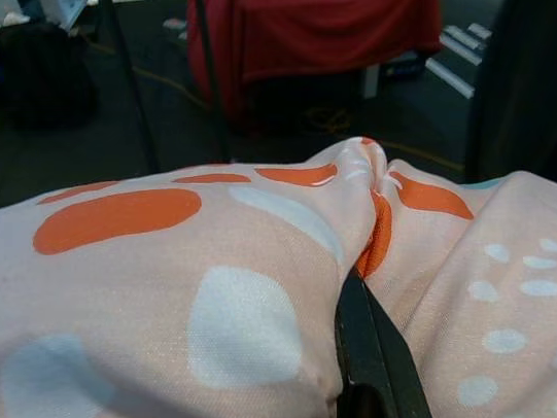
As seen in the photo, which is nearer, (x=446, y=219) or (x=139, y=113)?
(x=446, y=219)

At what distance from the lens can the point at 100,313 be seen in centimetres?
6.2

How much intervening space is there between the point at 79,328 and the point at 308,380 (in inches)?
1.35

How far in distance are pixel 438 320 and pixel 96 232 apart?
2.81 inches

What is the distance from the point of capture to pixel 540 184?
0.431 feet

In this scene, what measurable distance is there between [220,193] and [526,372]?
67 millimetres

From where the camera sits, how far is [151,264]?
0.067 meters

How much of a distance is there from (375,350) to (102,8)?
2.266 ft

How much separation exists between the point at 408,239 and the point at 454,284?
0.063 ft

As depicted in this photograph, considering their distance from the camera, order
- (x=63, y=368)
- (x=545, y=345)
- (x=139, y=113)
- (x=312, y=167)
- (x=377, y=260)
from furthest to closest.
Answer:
(x=139, y=113)
(x=312, y=167)
(x=377, y=260)
(x=545, y=345)
(x=63, y=368)

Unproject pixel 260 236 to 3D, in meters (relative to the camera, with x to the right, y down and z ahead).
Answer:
(-0.003, 0.005, 0.073)

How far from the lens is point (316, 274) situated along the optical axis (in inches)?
2.94

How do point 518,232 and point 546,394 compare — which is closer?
point 546,394

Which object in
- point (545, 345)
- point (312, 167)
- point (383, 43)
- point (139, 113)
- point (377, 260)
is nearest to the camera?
point (545, 345)

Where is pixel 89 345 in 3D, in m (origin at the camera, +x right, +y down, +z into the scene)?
(-0.027, 0.020, 0.060)

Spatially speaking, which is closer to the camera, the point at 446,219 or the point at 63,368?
the point at 63,368

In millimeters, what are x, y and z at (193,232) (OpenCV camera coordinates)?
(-14, 4, 71)

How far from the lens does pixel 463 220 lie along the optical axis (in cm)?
12.0

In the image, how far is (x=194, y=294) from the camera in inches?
2.51

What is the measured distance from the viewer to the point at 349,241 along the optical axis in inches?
3.71

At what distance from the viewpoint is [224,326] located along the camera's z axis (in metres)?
0.062

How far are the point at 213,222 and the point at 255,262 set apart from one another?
11 mm

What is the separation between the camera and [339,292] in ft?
0.260
